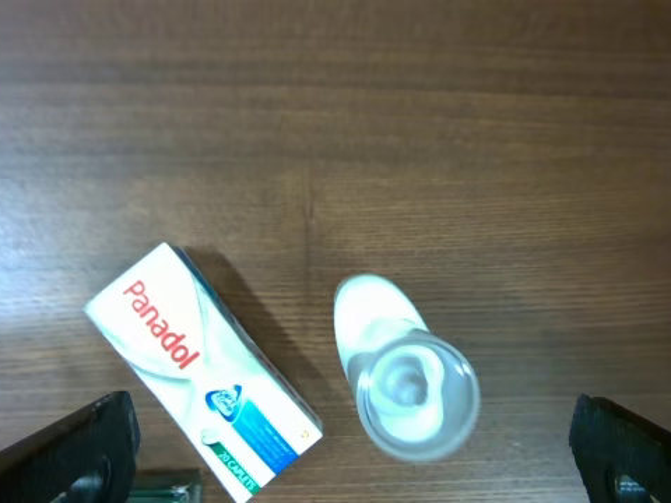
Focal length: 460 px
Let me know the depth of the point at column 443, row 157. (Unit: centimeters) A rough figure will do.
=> 25 cm
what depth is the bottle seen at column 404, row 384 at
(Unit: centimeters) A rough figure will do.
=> 11 cm
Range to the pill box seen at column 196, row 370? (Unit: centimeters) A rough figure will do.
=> 21 cm
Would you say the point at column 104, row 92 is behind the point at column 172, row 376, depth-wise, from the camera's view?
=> Yes
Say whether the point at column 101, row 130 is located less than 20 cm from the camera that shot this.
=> No
